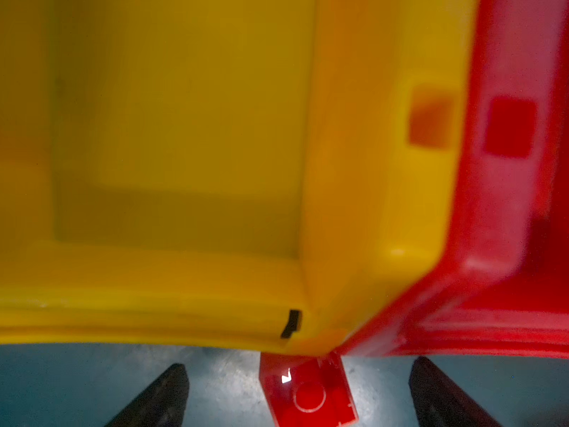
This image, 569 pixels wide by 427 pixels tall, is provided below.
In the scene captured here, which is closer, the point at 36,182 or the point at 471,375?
the point at 36,182

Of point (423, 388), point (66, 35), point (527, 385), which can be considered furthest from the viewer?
point (527, 385)

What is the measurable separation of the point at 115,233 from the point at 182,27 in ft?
0.272

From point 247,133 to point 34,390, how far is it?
0.467ft

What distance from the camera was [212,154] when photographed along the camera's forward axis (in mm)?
104

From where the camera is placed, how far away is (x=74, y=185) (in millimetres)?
102

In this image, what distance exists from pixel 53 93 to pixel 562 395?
0.928 ft

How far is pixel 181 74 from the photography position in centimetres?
10.2

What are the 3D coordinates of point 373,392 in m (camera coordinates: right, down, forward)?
(0.046, 0.086, 0.116)

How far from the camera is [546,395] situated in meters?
0.121

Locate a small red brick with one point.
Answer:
[307, 393]

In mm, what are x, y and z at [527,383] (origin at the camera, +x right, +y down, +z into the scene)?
(134, 87, 120)

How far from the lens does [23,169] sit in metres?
0.090

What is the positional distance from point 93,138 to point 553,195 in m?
0.198

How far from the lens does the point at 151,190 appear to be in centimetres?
10.4

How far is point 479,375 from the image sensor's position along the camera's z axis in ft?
0.387

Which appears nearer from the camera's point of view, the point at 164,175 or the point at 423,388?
the point at 423,388

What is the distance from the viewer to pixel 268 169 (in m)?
0.105
